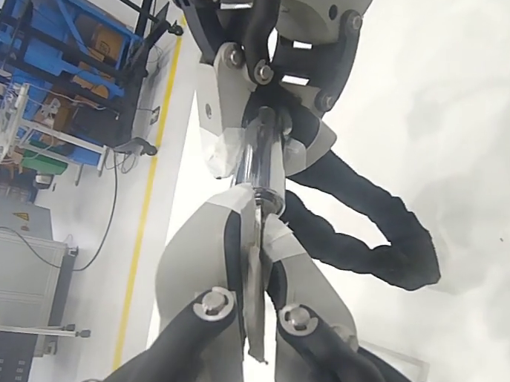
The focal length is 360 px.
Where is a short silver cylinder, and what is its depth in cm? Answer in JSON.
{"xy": [263, 162], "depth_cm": 13.7}
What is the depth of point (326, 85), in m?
0.16
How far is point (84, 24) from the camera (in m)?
2.85
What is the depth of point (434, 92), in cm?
38.4
